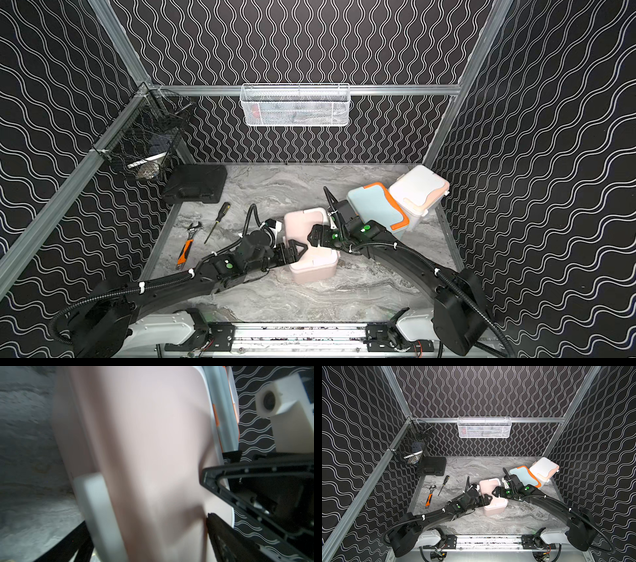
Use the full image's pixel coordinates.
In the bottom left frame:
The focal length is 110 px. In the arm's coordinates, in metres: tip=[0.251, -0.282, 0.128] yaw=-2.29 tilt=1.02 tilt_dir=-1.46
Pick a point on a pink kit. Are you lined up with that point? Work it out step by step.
Pink kit: at (144, 442)
Going straight down, the gripper lands at: (154, 521)
Gap right in the image: about -0.041 m
Gap up in the image: about 0.048 m
Image right, in the arm's axes = (cos(yaw), sin(yaw)) = (cos(-2.29), sin(-2.29)) = (-0.659, -0.752)
Image up, in the arm's axes = (-sin(yaw), cos(yaw)) = (0.752, -0.659)
Move = gap right * image right + gap up * image up = -0.041 * (-0.659, -0.752) + 0.048 * (0.752, -0.659) = (0.063, -0.001) m
Target = tip + move = (0.251, -0.282) + (0.063, -0.001) = (0.314, -0.283) m
Distance to move = sqrt(0.063^2 + (-0.001)^2) = 0.063 m
Lined up (within 0.02 m)? 0.063 >= 0.02, so no
